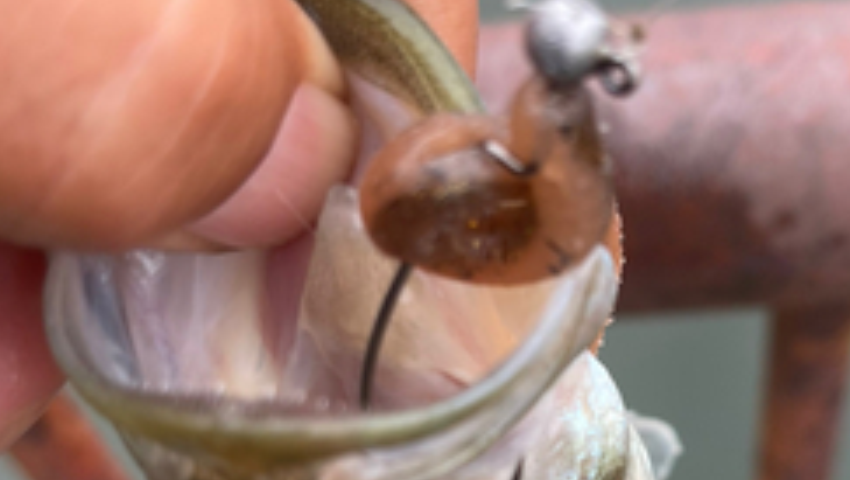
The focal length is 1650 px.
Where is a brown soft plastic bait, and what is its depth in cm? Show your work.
Location: (508, 166)
Opposite edges: (414, 268), (617, 47)
Apparent size = sqrt((617 - 414)^2 + (268 - 47)^2) = 300 px
Real size: about 2.1 cm
Depth = focal length * real size / apparent size = 1650 * 2.1 / 300 = 11.6 cm
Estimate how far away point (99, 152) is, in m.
0.122
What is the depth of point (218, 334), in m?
0.142
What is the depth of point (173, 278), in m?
0.142
